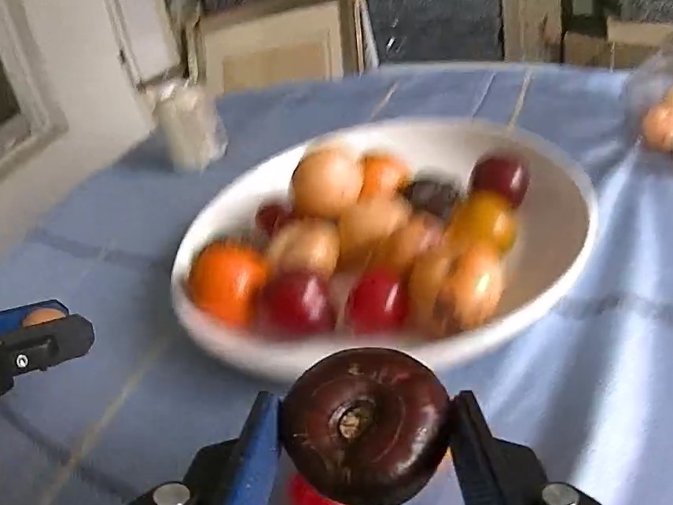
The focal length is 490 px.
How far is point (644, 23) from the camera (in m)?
0.920
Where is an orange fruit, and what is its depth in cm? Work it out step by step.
Location: (229, 273)
Edges: (212, 316), (239, 244)
Apparent size = sqrt((239 - 212)^2 + (316 - 244)^2) = 77 px
Physical size ≈ 4.0 cm
Depth = focal length * physical size / apparent size = 490 * 4.0 / 77 = 25.5 cm
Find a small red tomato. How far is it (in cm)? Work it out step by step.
Location: (377, 304)
Edges: (377, 269), (377, 333)
Apparent size = 333 - 269 = 64 px
Physical size ≈ 3.0 cm
Depth = focal length * physical size / apparent size = 490 * 3.0 / 64 = 23.0 cm
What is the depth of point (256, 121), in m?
0.564
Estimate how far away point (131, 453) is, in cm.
22.1
